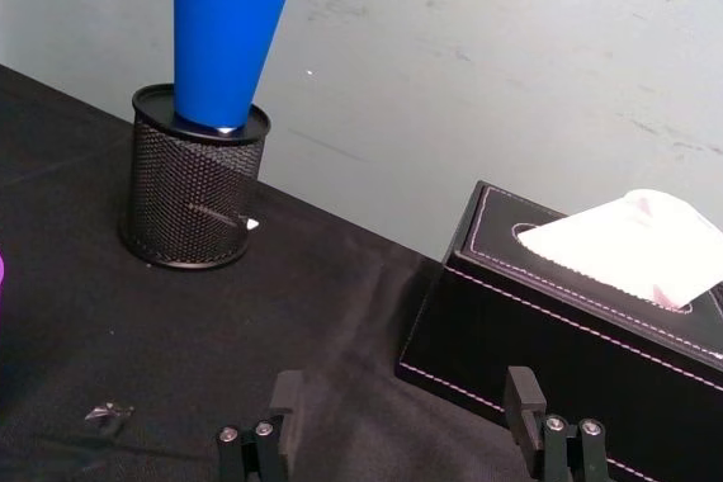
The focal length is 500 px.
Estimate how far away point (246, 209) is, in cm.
34.1
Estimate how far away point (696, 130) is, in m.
0.56
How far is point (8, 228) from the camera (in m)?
0.31
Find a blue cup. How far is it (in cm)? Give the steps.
Position in the image: (226, 13)
Opposite edges: (174, 36), (262, 64)
Size in pixels = sqrt((262 - 174)^2 + (64 - 36)^2) = 92 px
Actual size ≈ 5.0 cm
Depth = focal length * actual size / size in pixels = 500 * 5.0 / 92 = 27.2 cm
